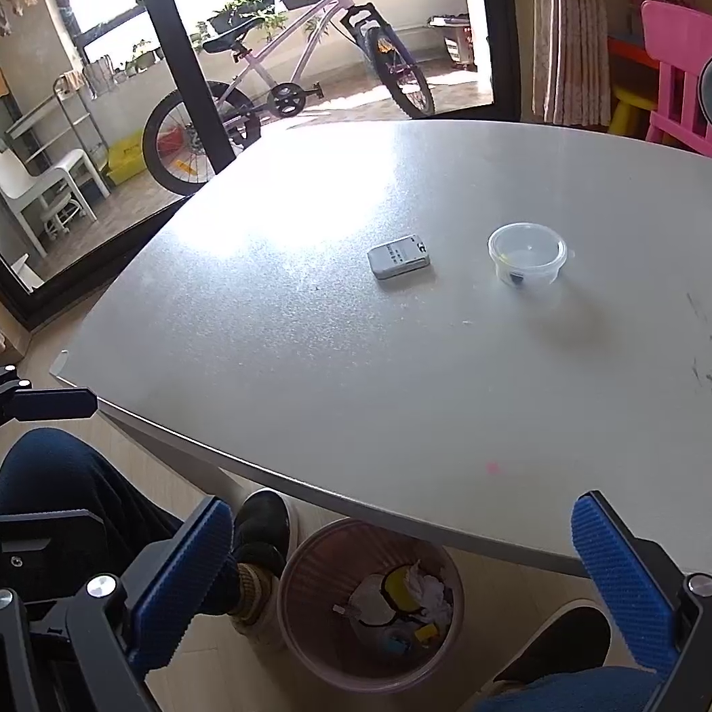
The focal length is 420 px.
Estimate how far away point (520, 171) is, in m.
0.405
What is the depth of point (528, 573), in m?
0.586
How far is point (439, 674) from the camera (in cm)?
52.0
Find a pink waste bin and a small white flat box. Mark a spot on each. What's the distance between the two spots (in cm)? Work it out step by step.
Pink waste bin: pixel (361, 675), depth ≈ 41.6 cm
Small white flat box: pixel (400, 258), depth ≈ 33.2 cm
Gap in the image plane ≈ 46.0 cm
Depth gap = 41.6 - 33.2 = 8.4 cm
Straight-line distance = √(gap in the image plane² + depth gap²) = √(46.0² + 8.4²) = 46.8 cm
